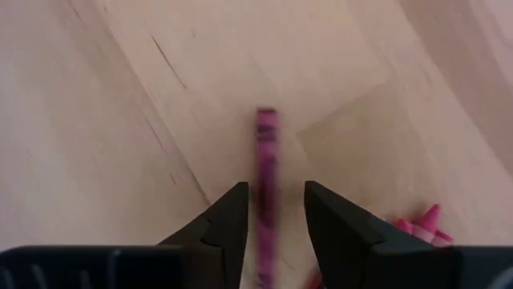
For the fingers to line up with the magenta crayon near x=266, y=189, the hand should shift 0.6 centimeters to the left.
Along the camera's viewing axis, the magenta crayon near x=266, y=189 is 11.1 centimeters out.
